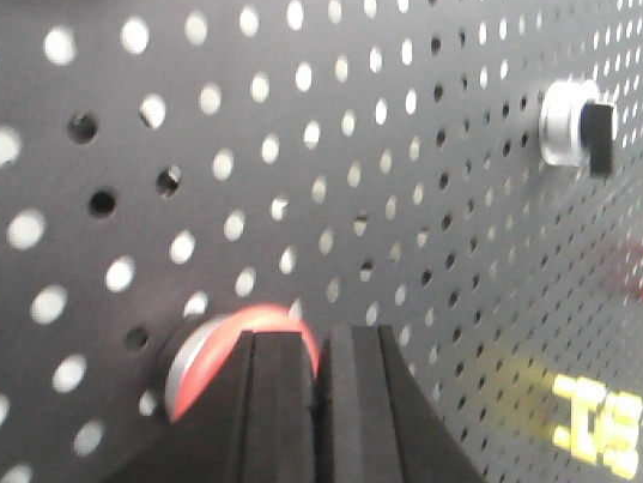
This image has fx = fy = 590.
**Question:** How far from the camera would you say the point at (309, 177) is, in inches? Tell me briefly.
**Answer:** In this image, the depth of the point at (309, 177) is roughly 7 inches.

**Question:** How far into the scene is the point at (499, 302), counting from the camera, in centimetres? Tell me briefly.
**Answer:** The point at (499, 302) has a depth from the camera of 27 centimetres.

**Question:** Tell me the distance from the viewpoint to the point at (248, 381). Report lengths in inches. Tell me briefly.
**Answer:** From the viewpoint of this photo, the point at (248, 381) is 4 inches away.

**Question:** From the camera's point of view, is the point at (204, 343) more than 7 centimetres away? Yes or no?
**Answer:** Yes

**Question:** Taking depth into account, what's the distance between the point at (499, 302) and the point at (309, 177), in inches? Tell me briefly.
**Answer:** The distance of the point at (499, 302) from the point at (309, 177) is about 6 inches.

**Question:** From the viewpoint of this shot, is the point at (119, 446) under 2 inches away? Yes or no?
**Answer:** No

